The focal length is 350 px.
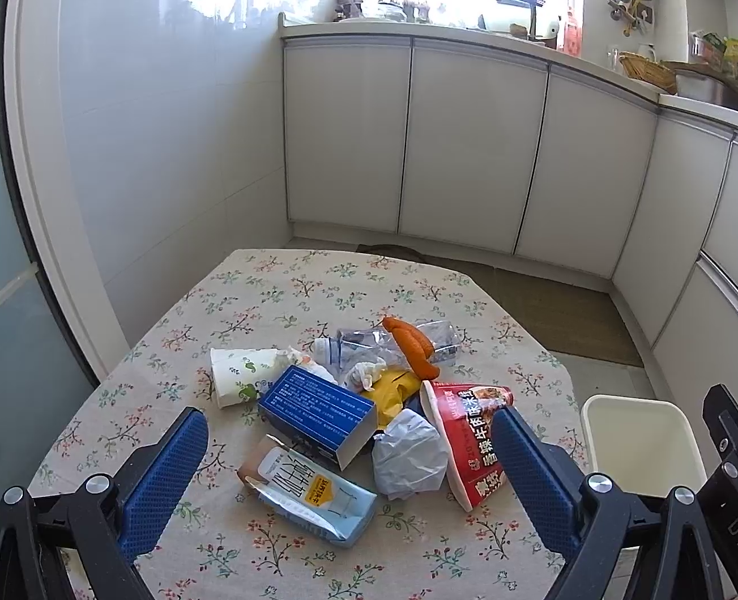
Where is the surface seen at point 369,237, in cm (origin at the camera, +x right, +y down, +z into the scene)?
(0.3, -21.9, 120.9)

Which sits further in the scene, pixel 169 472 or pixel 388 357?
pixel 388 357

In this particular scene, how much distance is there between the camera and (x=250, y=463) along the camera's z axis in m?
0.272

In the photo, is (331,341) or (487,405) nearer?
(487,405)

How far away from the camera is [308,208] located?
117.4cm

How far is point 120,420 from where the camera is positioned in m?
0.316

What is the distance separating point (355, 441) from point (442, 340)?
7.22 inches

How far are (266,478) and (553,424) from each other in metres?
0.322

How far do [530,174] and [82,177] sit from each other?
1099 millimetres

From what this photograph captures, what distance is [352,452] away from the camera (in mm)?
293

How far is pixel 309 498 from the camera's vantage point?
0.259 meters

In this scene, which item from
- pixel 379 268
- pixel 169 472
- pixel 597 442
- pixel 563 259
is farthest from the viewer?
pixel 563 259

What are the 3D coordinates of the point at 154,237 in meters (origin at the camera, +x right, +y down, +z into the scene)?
(-0.418, -0.129, 0.588)

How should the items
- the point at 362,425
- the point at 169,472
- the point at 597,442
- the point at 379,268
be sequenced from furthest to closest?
the point at 379,268
the point at 597,442
the point at 362,425
the point at 169,472

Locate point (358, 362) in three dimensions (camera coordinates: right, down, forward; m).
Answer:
(-0.011, 0.071, 0.394)

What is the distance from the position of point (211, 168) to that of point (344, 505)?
75.7cm

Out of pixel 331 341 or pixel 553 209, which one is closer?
pixel 331 341

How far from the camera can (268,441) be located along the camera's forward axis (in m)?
0.294

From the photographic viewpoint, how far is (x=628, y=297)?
0.908 meters

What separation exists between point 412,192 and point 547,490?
3.500 feet

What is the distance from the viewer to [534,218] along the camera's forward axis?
3.303ft

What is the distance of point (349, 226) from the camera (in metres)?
1.189

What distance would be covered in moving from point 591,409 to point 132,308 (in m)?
0.782
